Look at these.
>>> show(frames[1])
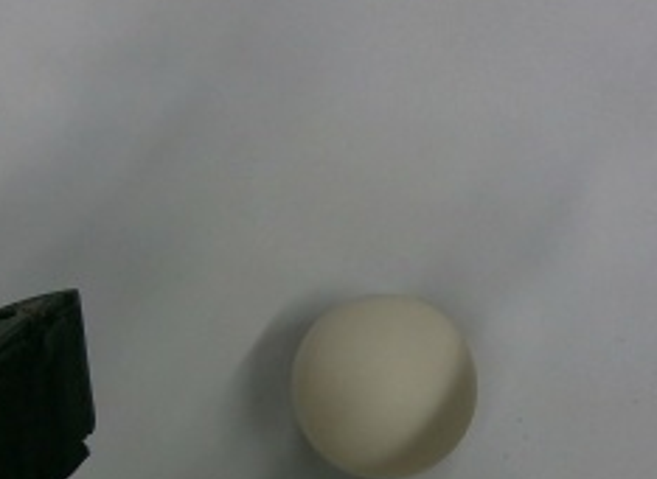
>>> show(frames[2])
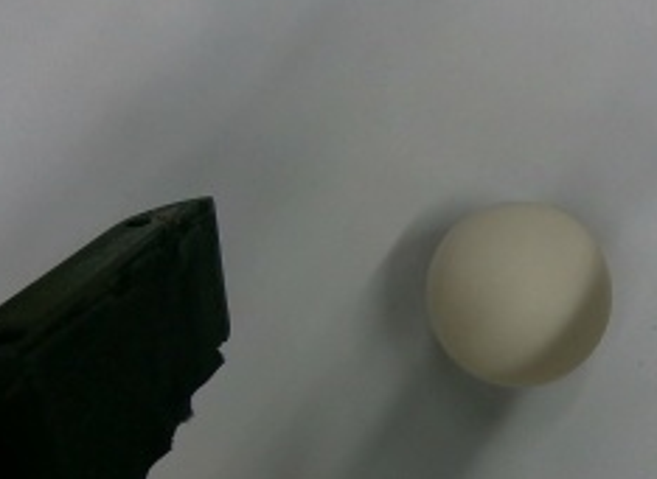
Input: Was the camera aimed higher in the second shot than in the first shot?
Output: No
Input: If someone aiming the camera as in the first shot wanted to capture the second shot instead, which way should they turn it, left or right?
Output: Left
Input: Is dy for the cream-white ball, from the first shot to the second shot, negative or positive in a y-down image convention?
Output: Negative
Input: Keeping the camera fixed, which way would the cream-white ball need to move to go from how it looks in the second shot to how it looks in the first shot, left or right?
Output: Left
